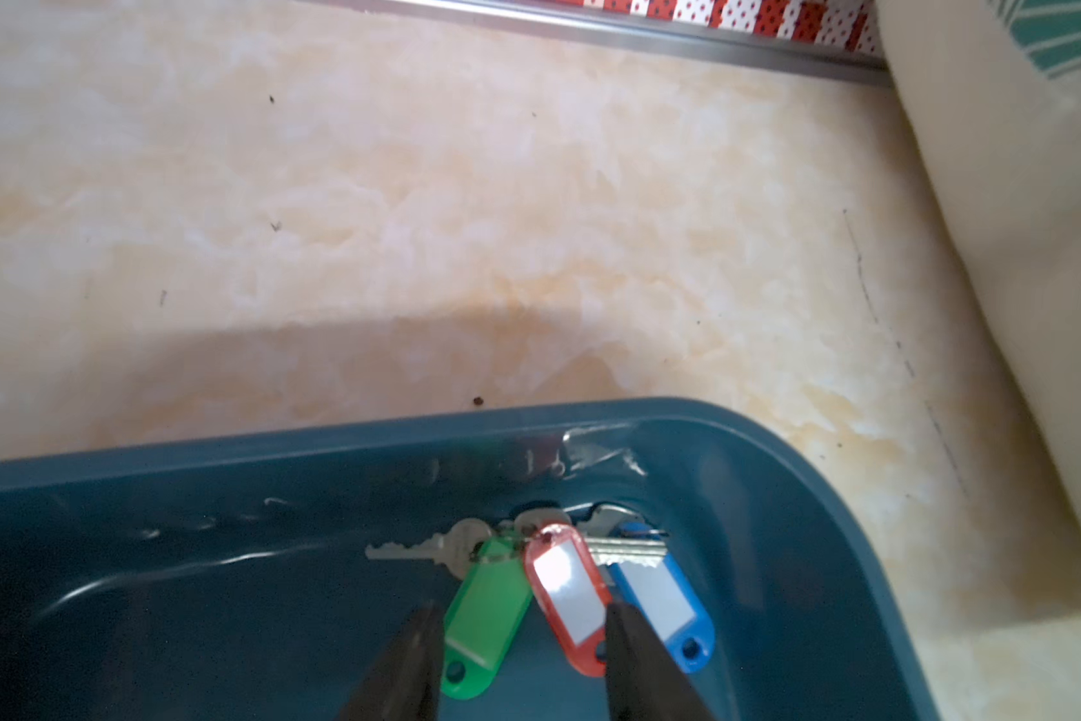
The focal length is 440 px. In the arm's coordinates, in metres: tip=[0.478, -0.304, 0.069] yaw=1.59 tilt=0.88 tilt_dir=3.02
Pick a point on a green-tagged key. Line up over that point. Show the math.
Green-tagged key: at (486, 611)
Going straight down, the gripper lands at: (495, 613)
Gap right in the picture ≈ -0.003 m
Gap up in the picture ≈ 0.000 m
Picture right, in the arm's axes = (cos(yaw), sin(yaw)) = (cos(1.59), sin(1.59)) = (-0.019, 1.000)
Picture up, in the arm's axes = (-sin(yaw), cos(yaw)) = (-1.000, -0.019)
Move = gap right × picture right + gap up × picture up = -0.003 × (-0.019, 1.000) + 0.000 × (-1.000, -0.019) = (0.000, -0.003) m
New position = tip + move = (0.478, -0.304) + (0.000, -0.003) = (0.478, -0.307) m
Distance to move = √(0.000² + (-0.003)²) = 0.003 m
Lined up to begin with (within 0.02 m)? 0.003 < 0.02, so yes
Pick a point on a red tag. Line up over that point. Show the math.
Red tag: at (563, 576)
Going straight down, the gripper lands at: (495, 613)
Gap right in the picture ≈ 0.022 m
Gap up in the picture ≈ 0.010 m
Picture right, in the arm's axes = (cos(yaw), sin(yaw)) = (cos(1.59), sin(1.59)) = (-0.019, 1.000)
Picture up, in the arm's axes = (-sin(yaw), cos(yaw)) = (-1.000, -0.019)
Move = gap right × picture right + gap up × picture up = 0.022 × (-0.019, 1.000) + 0.010 × (-1.000, -0.019) = (-0.010, 0.022) m
New position = tip + move = (0.478, -0.304) + (-0.010, 0.022) = (0.468, -0.282) m
Distance to move = √((-0.010)² + 0.022²) = 0.024 m
Lined up to begin with (within 0.02 m)? 0.024 ≥ 0.02, so no
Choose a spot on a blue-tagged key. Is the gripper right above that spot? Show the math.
Blue-tagged key: at (658, 590)
Going straight down, the gripper lands at: (495, 613)
Gap right in the picture ≈ 0.056 m
Gap up in the picture ≈ 0.006 m
Picture right, in the arm's axes = (cos(yaw), sin(yaw)) = (cos(1.59), sin(1.59)) = (-0.019, 1.000)
Picture up, in the arm's axes = (-sin(yaw), cos(yaw)) = (-1.000, -0.019)
Move = gap right × picture right + gap up × picture up = 0.056 × (-0.019, 1.000) + 0.006 × (-1.000, -0.019) = (-0.007, 0.056) m
New position = tip + move = (0.478, -0.304) + (-0.007, 0.056) = (0.471, -0.248) m
Distance to move = √((-0.007)² + 0.056²) = 0.056 m
Lined up (within 0.02 m)? 0.056 ≥ 0.02, so no
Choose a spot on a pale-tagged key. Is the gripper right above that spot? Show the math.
Pale-tagged key: at (452, 550)
Going straight down, the gripper lands at: (495, 613)
Gap right in the picture ≈ -0.015 m
Gap up in the picture ≈ 0.017 m
Picture right, in the arm's axes = (cos(yaw), sin(yaw)) = (cos(1.59), sin(1.59)) = (-0.019, 1.000)
Picture up, in the arm's axes = (-sin(yaw), cos(yaw)) = (-1.000, -0.019)
Move = gap right × picture right + gap up × picture up = -0.015 × (-0.019, 1.000) + 0.017 × (-1.000, -0.019) = (-0.017, -0.015) m
New position = tip + move = (0.478, -0.304) + (-0.017, -0.015) = (0.461, -0.319) m
Distance to move = √((-0.017)² + (-0.015)²) = 0.023 m
Lined up (within 0.02 m)? 0.023 ≥ 0.02, so no
